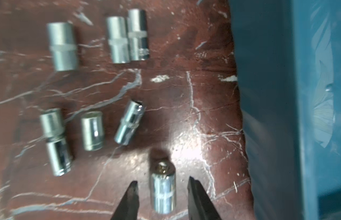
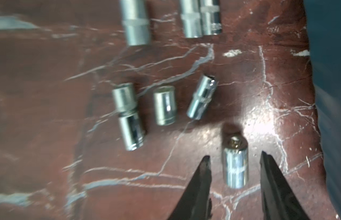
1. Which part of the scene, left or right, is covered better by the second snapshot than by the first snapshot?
left
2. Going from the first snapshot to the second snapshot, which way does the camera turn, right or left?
left
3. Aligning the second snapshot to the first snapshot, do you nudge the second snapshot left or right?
left
